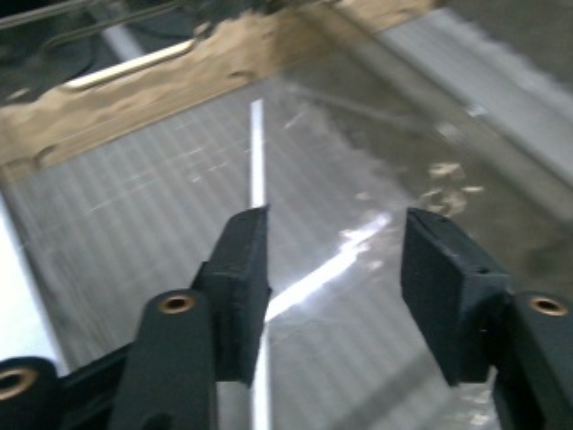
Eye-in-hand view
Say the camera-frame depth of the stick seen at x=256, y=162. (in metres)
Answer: 0.239 m
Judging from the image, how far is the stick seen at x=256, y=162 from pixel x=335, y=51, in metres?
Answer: 0.080 m
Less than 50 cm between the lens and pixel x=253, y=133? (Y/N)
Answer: Y
